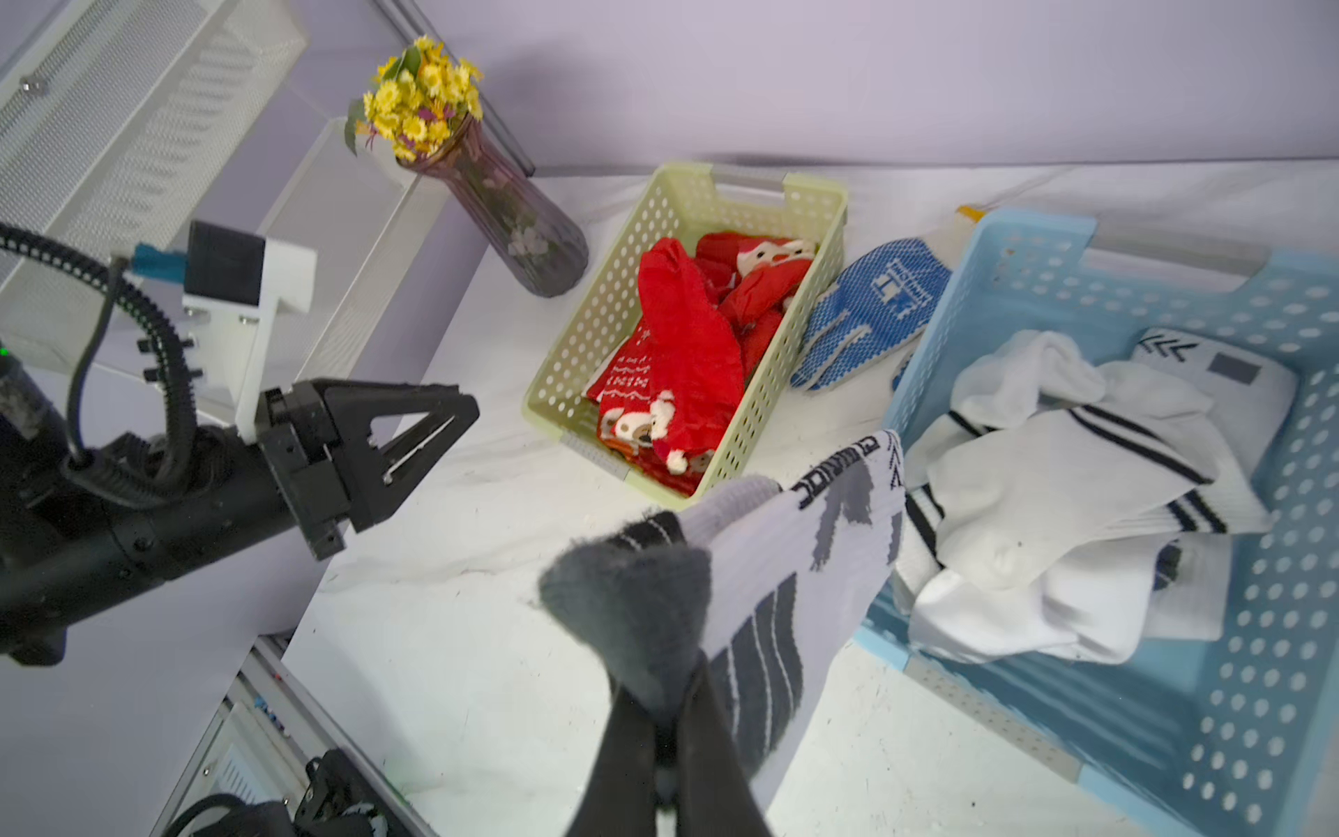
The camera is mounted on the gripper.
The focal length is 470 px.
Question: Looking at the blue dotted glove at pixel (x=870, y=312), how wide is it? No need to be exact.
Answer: around 79 millimetres

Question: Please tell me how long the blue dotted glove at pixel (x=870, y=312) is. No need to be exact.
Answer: around 160 millimetres

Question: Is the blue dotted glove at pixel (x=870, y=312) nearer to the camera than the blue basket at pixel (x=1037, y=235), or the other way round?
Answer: the blue basket

